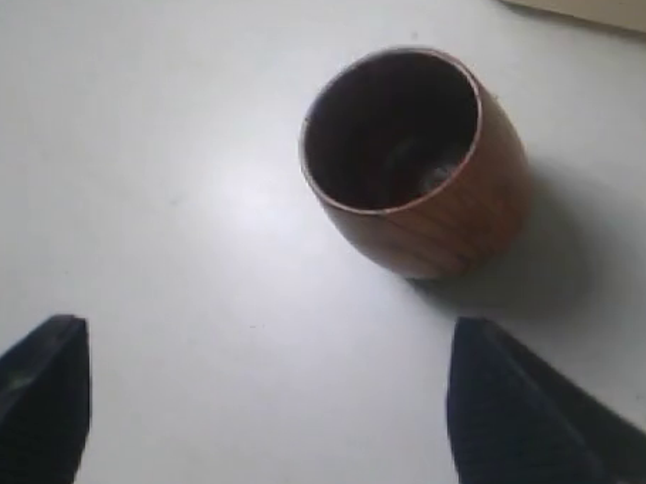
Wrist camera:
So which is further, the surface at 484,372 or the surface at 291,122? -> the surface at 291,122
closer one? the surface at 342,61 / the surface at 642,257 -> the surface at 642,257
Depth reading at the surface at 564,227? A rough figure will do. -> approx. 280 mm
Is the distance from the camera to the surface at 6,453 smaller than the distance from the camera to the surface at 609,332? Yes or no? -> yes
